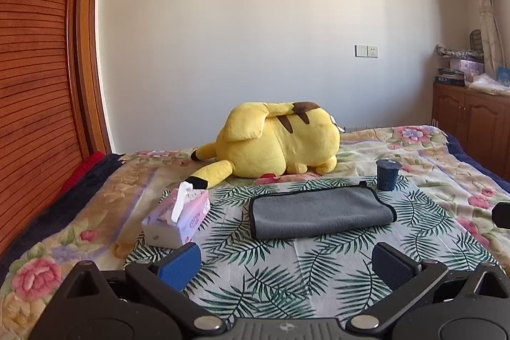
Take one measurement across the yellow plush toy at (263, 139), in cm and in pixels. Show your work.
Real size ≈ 21.6 cm
Edge pixels: (259, 102), (268, 175)
Apparent size = √((268 - 259)² + (175 - 102)²) = 74 px
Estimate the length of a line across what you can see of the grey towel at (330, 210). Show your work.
Real size ≈ 28.3 cm
Edge pixels: (249, 219), (390, 205)
Apparent size = √((390 - 249)² + (219 - 205)²) = 142 px
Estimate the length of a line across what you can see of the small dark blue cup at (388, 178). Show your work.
Real size ≈ 7.9 cm
Edge pixels: (388, 159), (388, 191)
Apparent size = 191 - 159 = 32 px
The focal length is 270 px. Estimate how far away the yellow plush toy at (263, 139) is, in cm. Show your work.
Depth = focal length · real size / apparent size = 270 · 21.6 / 74 = 78.8 cm
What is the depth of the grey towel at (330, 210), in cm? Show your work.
Depth = focal length · real size / apparent size = 270 · 28.3 / 142 = 53.8 cm
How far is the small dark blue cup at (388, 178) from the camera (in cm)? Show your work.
Depth = focal length · real size / apparent size = 270 · 7.9 / 32 = 66.7 cm
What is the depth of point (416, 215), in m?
0.521
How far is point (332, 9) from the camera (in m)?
1.440
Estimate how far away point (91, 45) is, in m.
1.250
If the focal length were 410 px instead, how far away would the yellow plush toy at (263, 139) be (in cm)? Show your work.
Depth = focal length · real size / apparent size = 410 · 21.6 / 74 = 119.7 cm
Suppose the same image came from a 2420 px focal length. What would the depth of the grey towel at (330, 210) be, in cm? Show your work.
Depth = focal length · real size / apparent size = 2420 · 28.3 / 142 = 482.3 cm
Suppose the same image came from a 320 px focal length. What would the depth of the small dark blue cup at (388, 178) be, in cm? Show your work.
Depth = focal length · real size / apparent size = 320 · 7.9 / 32 = 79.0 cm
